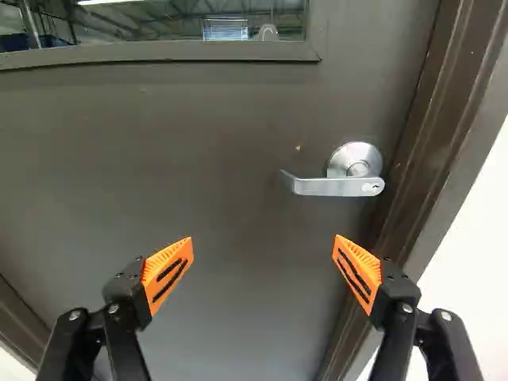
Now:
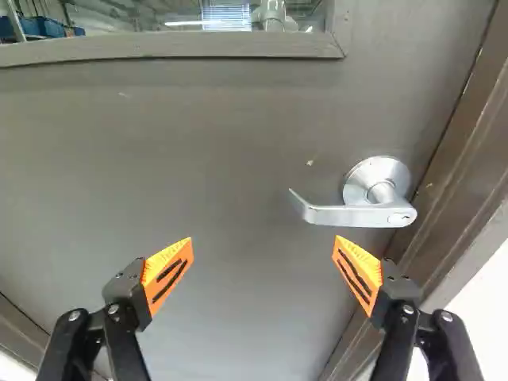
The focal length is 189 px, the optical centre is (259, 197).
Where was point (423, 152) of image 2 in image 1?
[391, 138]
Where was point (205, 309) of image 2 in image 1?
[203, 297]
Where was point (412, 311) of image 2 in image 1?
on the gripper
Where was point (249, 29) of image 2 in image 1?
[247, 38]
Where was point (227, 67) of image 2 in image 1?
[229, 66]
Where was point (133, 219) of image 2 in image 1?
[141, 201]
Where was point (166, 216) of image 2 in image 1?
[171, 197]
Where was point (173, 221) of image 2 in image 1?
[177, 203]
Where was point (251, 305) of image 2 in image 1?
[246, 291]
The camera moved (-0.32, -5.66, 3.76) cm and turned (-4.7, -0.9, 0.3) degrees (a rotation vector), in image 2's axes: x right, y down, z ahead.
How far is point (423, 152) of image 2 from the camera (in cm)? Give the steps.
In image 1: (391, 138)
Lens distortion: small
Corrected for the turn = (391, 138) rotated by (4.7, 0.9, -0.3) degrees = (399, 119)
Parallax in y = 119 - 152 = -33 px
Pixels from centre = 119 - 197 = -78 px
Depth = (focal length * move down - pixels from centre * move ahead) / parallax = (189 * (-5.66) - (-78) * 3.76) / (-33) = (-1069.74 - (-293.28)) / (-33) = -776.46 / (-33) = 23.5 cm
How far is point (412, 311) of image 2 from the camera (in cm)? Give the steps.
In image 1: it moves with the camera, so can't triangulate
Estimated depth ≈ 10.2 cm
